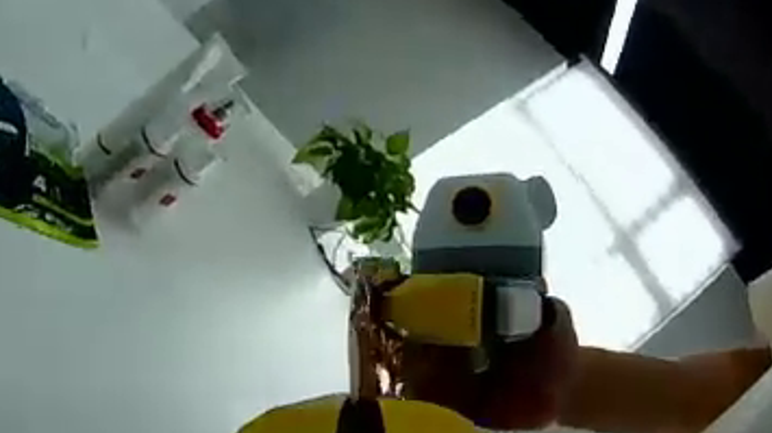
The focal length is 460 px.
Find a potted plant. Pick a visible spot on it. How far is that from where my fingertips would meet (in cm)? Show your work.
Where the fingertips would meet: pixel (347, 363), depth ~ 12.4 cm
Potted plant: pixel (366, 166), depth ~ 129.7 cm
Forward = object depth - fingertip depth = 129.7 - 12.4 = 117.3 cm
Right of the fingertips ~ 3.0 cm
Down from the fingertips ~ -10.4 cm
Straight-line distance = sqrt(forward**2 + right**2 + down**2) = sqrt(117.3**2 + 3.0**2 + (-10.4)**2) = 117.8 cm
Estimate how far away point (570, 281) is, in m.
2.44
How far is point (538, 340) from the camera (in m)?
0.24
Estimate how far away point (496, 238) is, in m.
0.24
